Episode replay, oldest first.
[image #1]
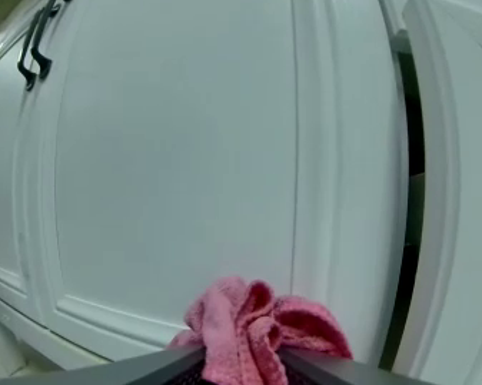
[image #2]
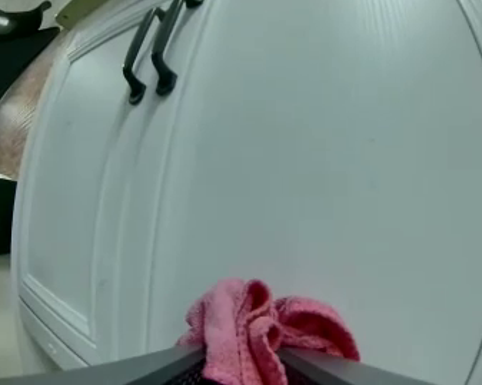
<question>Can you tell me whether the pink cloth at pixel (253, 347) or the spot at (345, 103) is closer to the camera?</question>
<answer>pink cloth at pixel (253, 347)</answer>
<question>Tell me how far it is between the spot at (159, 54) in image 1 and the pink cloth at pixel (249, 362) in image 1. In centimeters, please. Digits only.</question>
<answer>18.7</answer>
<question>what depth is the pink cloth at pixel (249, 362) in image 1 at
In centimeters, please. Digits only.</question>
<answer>7.7</answer>
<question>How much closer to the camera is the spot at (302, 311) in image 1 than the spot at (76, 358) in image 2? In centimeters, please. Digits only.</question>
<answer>5.9</answer>
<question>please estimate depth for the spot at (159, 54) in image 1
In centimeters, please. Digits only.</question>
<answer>13.3</answer>
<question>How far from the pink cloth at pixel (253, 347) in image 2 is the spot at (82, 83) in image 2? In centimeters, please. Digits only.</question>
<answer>35.2</answer>
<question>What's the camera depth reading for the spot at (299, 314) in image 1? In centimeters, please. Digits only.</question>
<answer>9.4</answer>
